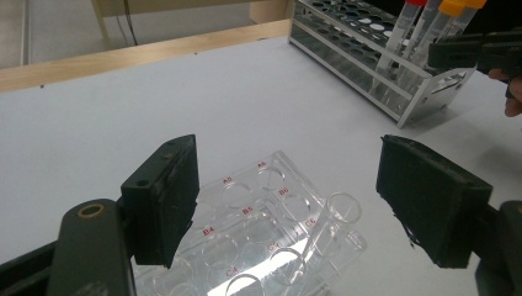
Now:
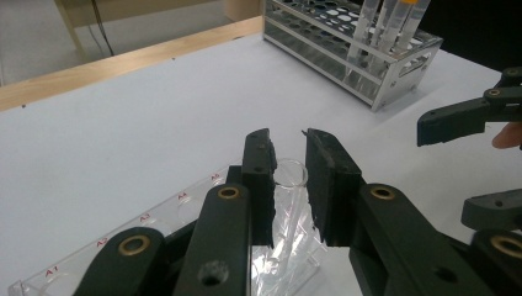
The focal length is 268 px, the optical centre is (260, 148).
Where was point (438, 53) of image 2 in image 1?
[475, 74]
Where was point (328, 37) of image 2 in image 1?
[357, 46]
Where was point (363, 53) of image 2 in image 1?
[394, 65]
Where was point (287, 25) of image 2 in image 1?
[315, 30]
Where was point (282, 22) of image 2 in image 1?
[310, 26]
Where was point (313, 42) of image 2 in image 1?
[341, 49]
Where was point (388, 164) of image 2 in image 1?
hidden
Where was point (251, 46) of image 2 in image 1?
[276, 48]
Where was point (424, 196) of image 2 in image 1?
hidden
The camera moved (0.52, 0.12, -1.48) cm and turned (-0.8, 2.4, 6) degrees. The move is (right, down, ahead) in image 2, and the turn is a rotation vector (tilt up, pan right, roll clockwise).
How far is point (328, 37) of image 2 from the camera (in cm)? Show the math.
In image 1: (357, 46)
Lens distortion: small
Without the rotation = (357, 46) rotated by (0.8, -2.4, -6) degrees = (334, 34)
Shift in x = 334 - 328 = 6 px, too small to triangulate
Estimated depth: about 38.1 cm
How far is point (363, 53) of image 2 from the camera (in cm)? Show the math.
In image 1: (394, 65)
Lens distortion: small
Without the rotation = (394, 65) rotated by (0.8, -2.4, -6) degrees = (371, 50)
Shift in x = 371 - 363 = 8 px, too small to triangulate
Estimated depth: about 33.9 cm
